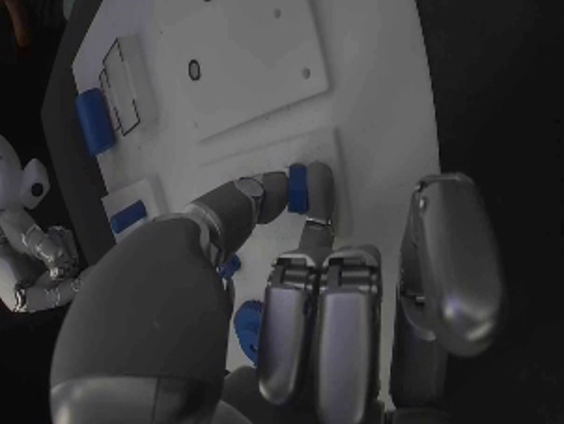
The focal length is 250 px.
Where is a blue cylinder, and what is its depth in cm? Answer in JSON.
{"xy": [92, 109], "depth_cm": 24.5}
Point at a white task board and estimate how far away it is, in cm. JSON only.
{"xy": [256, 49], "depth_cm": 13.2}
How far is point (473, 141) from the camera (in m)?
0.094
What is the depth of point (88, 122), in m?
0.246
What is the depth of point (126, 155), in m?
0.274
